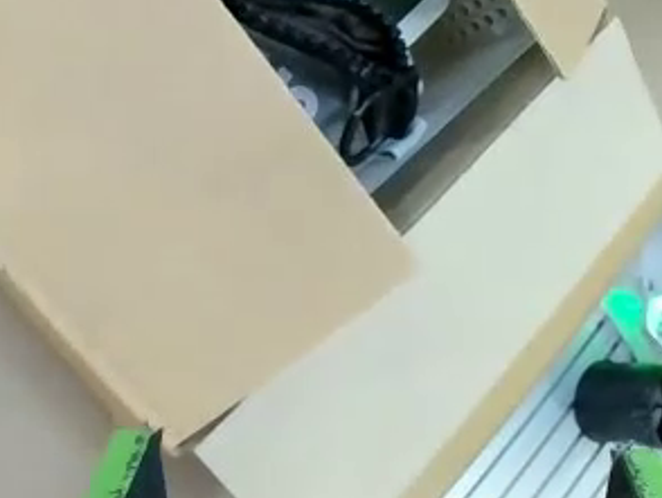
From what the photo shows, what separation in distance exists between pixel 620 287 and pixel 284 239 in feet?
1.799

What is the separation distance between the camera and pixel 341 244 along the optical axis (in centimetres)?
34.9

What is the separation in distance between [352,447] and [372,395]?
25mm

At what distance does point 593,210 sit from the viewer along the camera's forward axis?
1.468 feet

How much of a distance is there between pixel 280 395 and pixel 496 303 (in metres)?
0.129

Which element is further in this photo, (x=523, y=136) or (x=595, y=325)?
(x=595, y=325)

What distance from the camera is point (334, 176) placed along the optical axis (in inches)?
13.58

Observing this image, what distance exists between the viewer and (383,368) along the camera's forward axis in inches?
14.62

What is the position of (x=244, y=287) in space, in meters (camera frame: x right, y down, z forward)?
(-0.035, 0.016, 0.332)

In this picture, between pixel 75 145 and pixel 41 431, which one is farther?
pixel 41 431

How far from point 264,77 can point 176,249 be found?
0.079m

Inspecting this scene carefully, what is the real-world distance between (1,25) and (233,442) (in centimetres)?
19.2

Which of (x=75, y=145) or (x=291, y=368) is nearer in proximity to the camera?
(x=75, y=145)

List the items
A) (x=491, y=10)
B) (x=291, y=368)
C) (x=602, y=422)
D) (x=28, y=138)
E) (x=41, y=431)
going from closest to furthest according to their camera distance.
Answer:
1. (x=28, y=138)
2. (x=291, y=368)
3. (x=41, y=431)
4. (x=491, y=10)
5. (x=602, y=422)

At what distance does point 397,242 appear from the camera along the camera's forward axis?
1.179 ft

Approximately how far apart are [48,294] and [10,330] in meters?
0.105

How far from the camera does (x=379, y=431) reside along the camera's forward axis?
0.372 m

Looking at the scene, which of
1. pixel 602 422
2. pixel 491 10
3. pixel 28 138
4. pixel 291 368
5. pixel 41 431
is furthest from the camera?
pixel 602 422

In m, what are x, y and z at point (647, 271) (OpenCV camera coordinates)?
(0.322, 0.022, 0.791)

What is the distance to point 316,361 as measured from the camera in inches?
13.87

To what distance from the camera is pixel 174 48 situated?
0.317 m

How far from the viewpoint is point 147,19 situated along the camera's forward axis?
1.026ft

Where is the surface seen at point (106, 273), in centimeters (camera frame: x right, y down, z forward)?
(-8.7, 0.9, 30.9)
